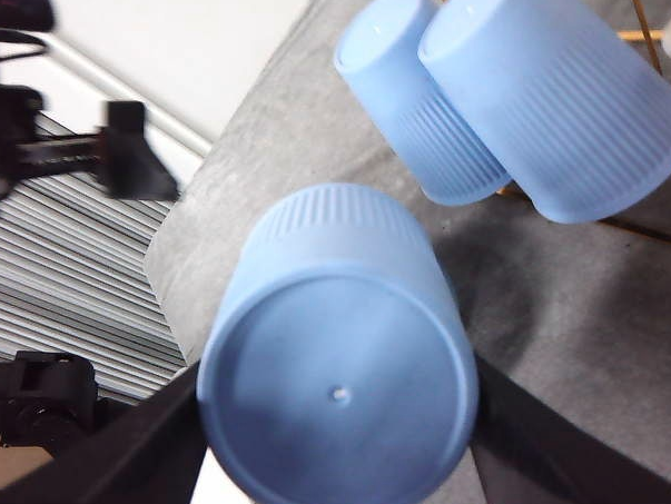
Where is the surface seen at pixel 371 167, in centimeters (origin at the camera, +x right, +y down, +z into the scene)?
(3.4, -8.1, 47.8)

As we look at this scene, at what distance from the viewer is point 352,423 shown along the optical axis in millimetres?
102

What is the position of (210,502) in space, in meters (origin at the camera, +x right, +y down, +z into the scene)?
(-0.107, 0.215, 0.432)

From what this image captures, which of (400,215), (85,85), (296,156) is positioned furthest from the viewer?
(85,85)

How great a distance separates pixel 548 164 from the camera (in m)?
0.231

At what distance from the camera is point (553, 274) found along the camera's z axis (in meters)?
0.292

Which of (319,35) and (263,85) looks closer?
(319,35)

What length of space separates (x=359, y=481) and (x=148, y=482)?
42 millimetres

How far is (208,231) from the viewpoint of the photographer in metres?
0.701

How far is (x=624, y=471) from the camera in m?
0.073

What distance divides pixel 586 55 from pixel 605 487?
186 millimetres

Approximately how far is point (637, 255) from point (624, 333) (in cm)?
4.3

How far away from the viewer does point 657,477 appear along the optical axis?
7.2 centimetres

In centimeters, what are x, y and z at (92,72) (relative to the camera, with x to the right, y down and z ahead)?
(-63.5, -47.0, 132.2)

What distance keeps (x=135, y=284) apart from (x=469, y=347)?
1.738 metres

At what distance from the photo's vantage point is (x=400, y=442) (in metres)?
0.102

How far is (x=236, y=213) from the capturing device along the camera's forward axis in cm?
65.9

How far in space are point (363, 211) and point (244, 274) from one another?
33 mm

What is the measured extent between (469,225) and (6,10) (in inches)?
12.64

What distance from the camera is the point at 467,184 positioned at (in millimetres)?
296

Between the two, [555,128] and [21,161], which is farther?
[21,161]

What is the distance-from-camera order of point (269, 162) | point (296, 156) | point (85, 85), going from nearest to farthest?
point (296, 156) < point (269, 162) < point (85, 85)

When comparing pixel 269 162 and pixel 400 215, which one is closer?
pixel 400 215
